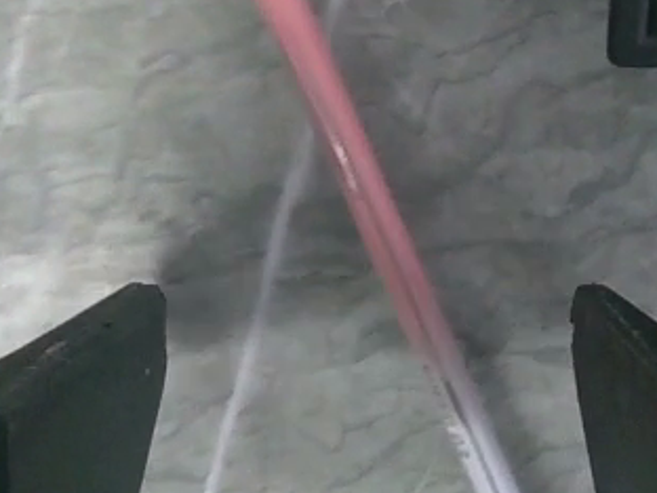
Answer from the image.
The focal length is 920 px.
Question: Checking: how far is point (x=81, y=428) from my camera right now? (in millimetres)
Answer: 113mm

Question: Is point (x=169, y=350) out past 260mm from the camera? Yes or no?
Answer: no

Question: What's the depth of point (x=510, y=72) in this frame? (in millimetres)
Answer: 139mm

Question: Where along the depth axis is point (x=653, y=300), counting from the camera? (in millimetres)
Answer: 154mm

Question: Along the viewing direction, how far away is point (x=340, y=129)? (in millimetres)
Answer: 142mm

Question: Calculate the distance from point (x=340, y=129) to point (x=81, y=428). (in millimetres)
Answer: 59mm

Question: Measure the straight-line distance from point (x=434, y=114) to point (x=653, y=300). (in millimetres)
Answer: 51mm

Question: Distance from camera to point (x=445, y=60): does it exceed 62mm? Yes or no?
Answer: yes

